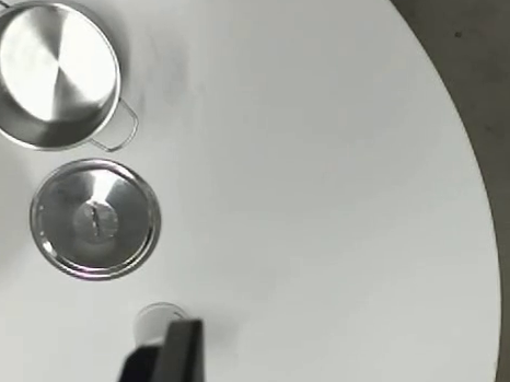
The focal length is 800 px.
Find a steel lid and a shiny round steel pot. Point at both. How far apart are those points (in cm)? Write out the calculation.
Steel lid: at (95, 211), depth ≈ 61.9 cm
Shiny round steel pot: at (46, 69), depth ≈ 57.8 cm
Offset in the image plane ≈ 10.3 cm
Depth offset = 61.9 - 57.8 = 4.1 cm
Total distance = √(offset in the image plane² + depth offset²) = √(10.3² + 4.1²) = 11.1 cm
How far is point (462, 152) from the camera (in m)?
0.624
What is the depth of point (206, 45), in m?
0.581
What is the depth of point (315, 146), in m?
0.615
